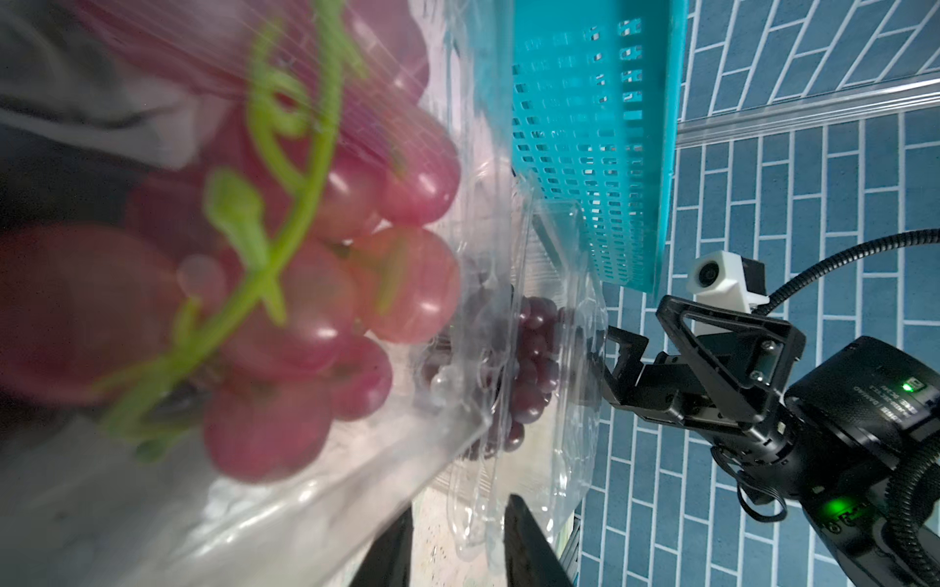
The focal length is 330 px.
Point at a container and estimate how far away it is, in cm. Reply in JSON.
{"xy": [599, 56], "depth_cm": 15.0}
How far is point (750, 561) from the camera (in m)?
0.530
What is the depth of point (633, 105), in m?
0.162
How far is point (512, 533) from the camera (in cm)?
8.0
